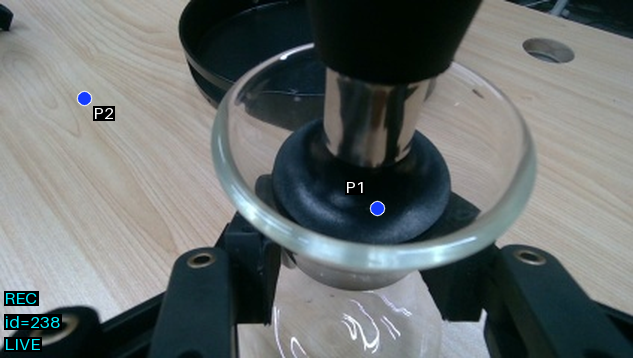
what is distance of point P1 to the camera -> 0.071 m
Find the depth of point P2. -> 0.283 m
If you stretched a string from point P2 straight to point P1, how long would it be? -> 0.312 m
